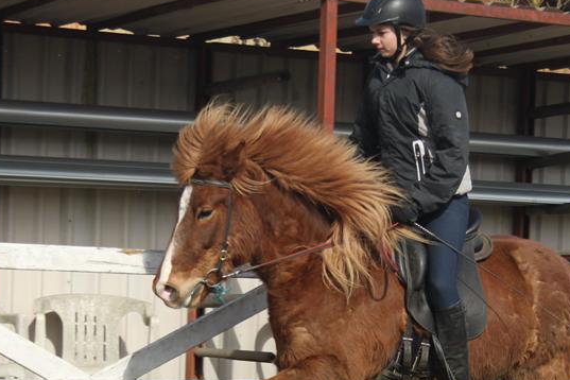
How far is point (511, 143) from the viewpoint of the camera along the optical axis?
35.5 ft

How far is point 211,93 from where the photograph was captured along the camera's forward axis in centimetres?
1016

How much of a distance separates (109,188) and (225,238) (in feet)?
12.6

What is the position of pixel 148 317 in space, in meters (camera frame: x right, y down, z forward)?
(-0.96, 0.89, 9.58)

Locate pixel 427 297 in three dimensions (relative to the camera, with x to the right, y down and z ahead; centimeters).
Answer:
(68, 51, 653)

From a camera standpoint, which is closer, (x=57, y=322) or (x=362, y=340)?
(x=362, y=340)

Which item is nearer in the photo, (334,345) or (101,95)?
(334,345)

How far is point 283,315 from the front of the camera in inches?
248

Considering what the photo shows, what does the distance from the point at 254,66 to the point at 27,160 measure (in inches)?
81.5

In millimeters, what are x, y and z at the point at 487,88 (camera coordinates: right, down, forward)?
(1669, -833, 11310)

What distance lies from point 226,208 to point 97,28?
163 inches

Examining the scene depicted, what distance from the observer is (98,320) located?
9376 mm

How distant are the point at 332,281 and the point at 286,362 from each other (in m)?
0.43

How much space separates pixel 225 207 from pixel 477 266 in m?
1.45

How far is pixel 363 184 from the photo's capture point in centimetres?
640

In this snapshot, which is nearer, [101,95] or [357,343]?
[357,343]

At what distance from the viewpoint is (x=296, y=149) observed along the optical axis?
638cm

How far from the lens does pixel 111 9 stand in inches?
366

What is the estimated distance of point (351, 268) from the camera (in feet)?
20.6

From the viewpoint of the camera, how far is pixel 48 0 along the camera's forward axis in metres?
8.89

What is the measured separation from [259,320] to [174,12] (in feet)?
7.74
